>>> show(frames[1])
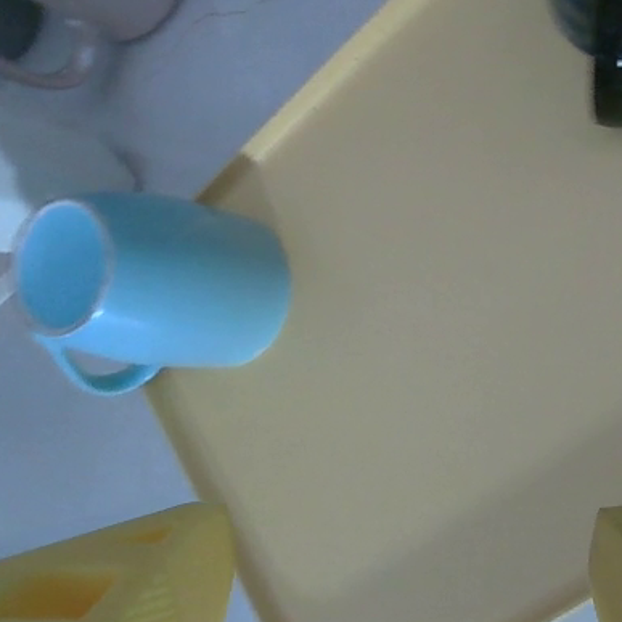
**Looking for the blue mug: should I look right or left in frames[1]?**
left

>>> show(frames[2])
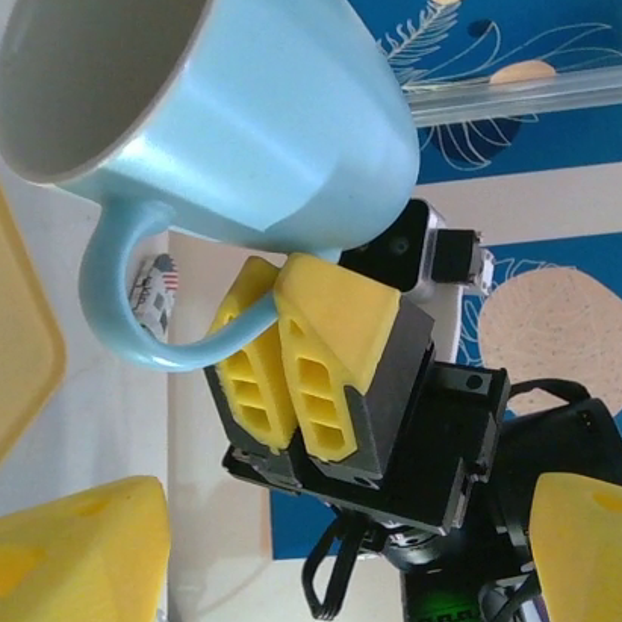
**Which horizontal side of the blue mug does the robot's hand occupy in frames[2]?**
right

